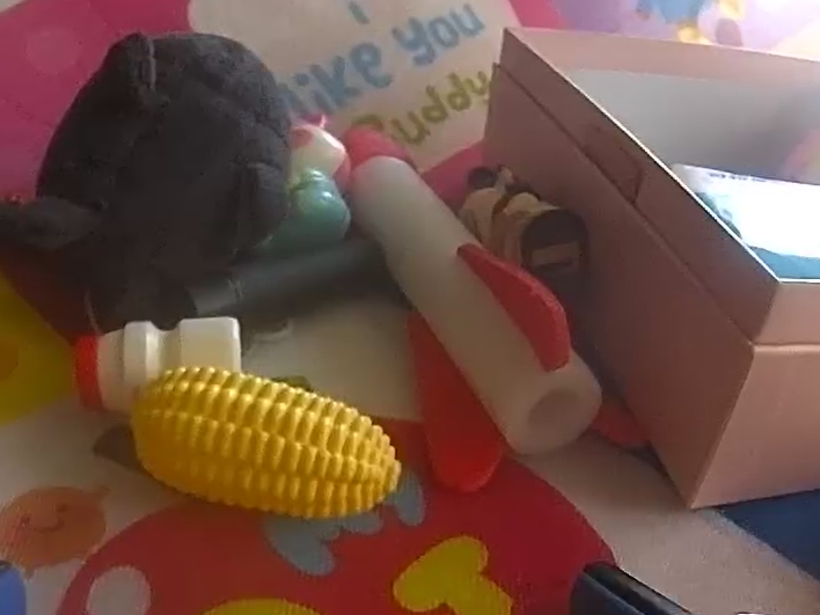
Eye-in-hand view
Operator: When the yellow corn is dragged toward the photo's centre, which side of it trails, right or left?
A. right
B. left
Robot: B. left
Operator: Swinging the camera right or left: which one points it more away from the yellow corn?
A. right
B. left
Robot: A. right
